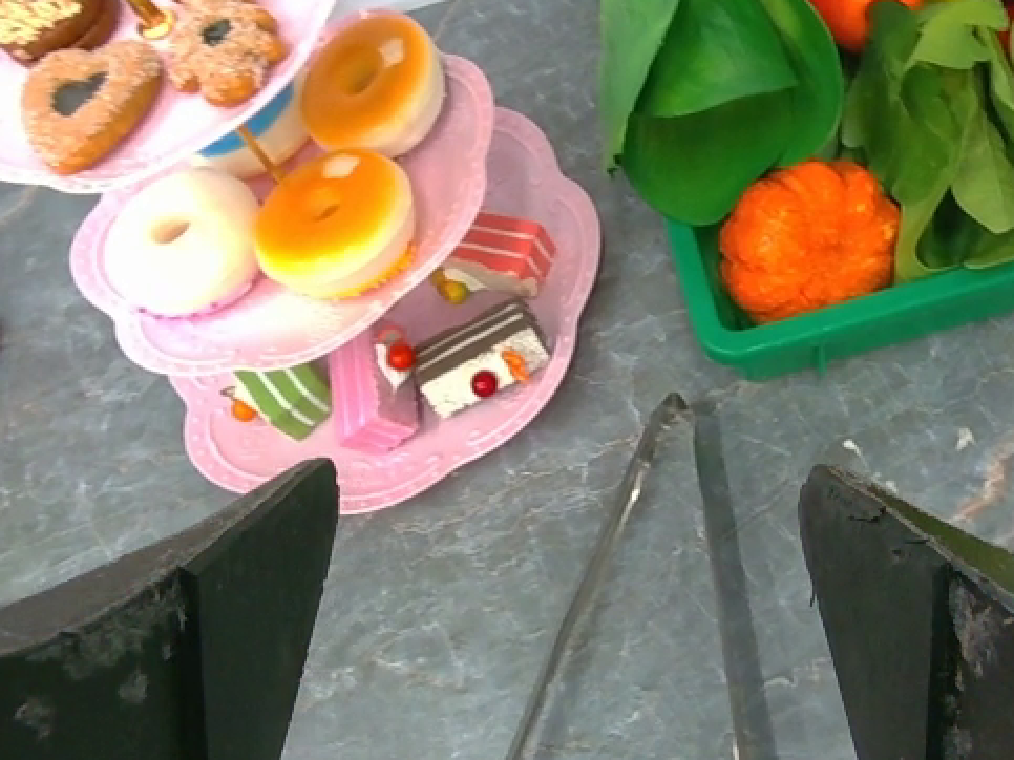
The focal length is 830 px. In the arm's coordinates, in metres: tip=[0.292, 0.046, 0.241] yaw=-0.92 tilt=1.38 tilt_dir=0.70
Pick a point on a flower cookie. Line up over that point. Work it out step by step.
Flower cookie: at (227, 45)
Going straight down, the gripper lands at: (716, 671)
Gap right in the image: about -0.117 m
Gap up in the image: about 0.170 m
Image right, in the arm's axes = (cos(yaw), sin(yaw)) = (cos(-0.92), sin(-0.92)) = (0.606, -0.796)
Image up, in the arm's axes = (-sin(yaw), cos(yaw)) = (0.796, 0.606)
Move = gap right * image right + gap up * image up = -0.117 * (0.606, -0.796) + 0.170 * (0.796, 0.606) = (0.064, 0.196) m
Target = tip + move = (0.292, 0.046) + (0.064, 0.196) = (0.356, 0.242) m
Distance to move = sqrt(0.064^2 + 0.196^2) = 0.206 m
Lined up before moving (within 0.02 m)? 0.206 >= 0.02, so no
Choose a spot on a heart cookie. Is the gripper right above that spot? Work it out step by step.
Heart cookie: at (82, 101)
Going straight down, the gripper lands at: (716, 671)
Gap right in the image: about -0.166 m
Gap up in the image: about 0.155 m
Image right, in the arm's axes = (cos(yaw), sin(yaw)) = (cos(-0.92), sin(-0.92)) = (0.606, -0.796)
Image up, in the arm's axes = (-sin(yaw), cos(yaw)) = (0.796, 0.606)
Move = gap right * image right + gap up * image up = -0.166 * (0.606, -0.796) + 0.155 * (0.796, 0.606) = (0.023, 0.226) m
Target = tip + move = (0.292, 0.046) + (0.023, 0.226) = (0.315, 0.272) m
Distance to move = sqrt(0.023^2 + 0.226^2) = 0.227 m
Lined up (within 0.02 m)? 0.227 >= 0.02, so no
